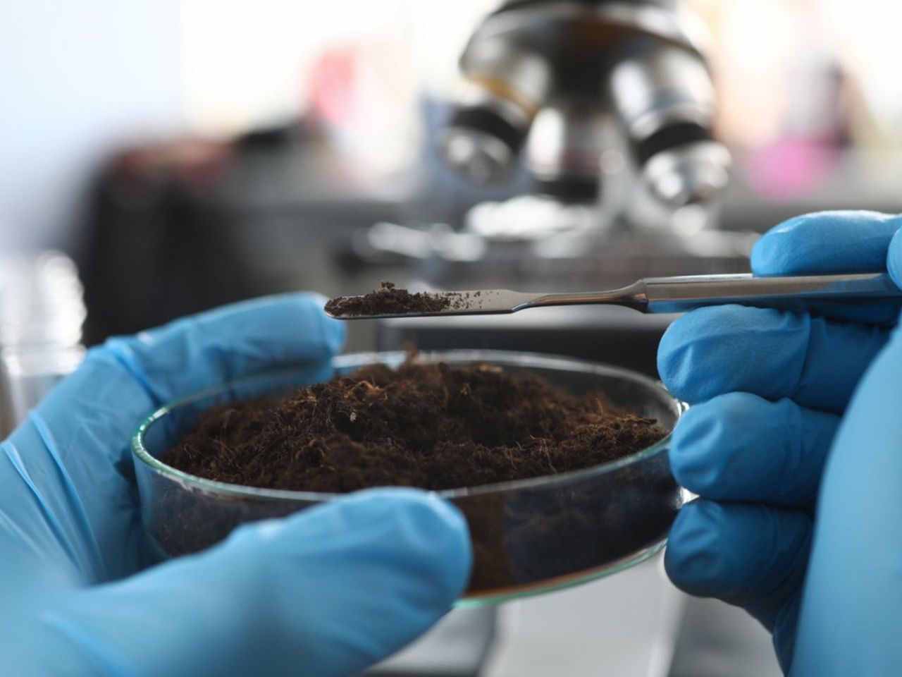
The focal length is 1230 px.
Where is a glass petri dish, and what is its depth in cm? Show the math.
Pixel: (492, 513)
Edges: (136, 472), (682, 495)
Size in the image = sqrt((682 - 136)^2 + (495 - 472)^2) = 546 px
Physical size: about 8.6 cm
Depth = focal length * physical size / size in the image = 1230 * 8.6 / 546 = 19.4 cm
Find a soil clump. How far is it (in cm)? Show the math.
Pixel: (408, 431)
Edges: (163, 460), (653, 423)
Size in the image = sqrt((653 - 163)^2 + (460 - 423)^2) = 491 px
Physical size: about 8.5 cm
Depth = focal length * physical size / size in the image = 1230 * 8.5 / 491 = 21.3 cm
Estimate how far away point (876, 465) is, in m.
0.198
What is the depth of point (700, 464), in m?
0.209
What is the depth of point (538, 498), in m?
0.186
